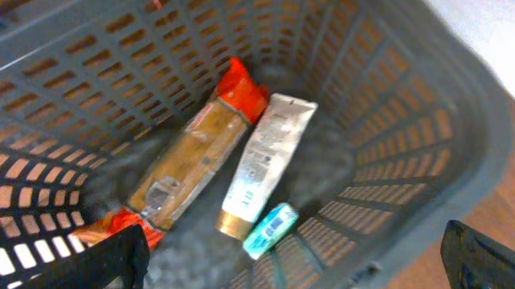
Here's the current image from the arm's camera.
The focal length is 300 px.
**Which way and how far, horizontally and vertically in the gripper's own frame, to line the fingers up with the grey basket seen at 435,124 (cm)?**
11.7 right, then 3.3 down

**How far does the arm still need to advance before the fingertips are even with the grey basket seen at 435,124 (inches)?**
6.3

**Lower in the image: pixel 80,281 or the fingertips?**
pixel 80,281

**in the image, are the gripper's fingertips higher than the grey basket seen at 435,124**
no

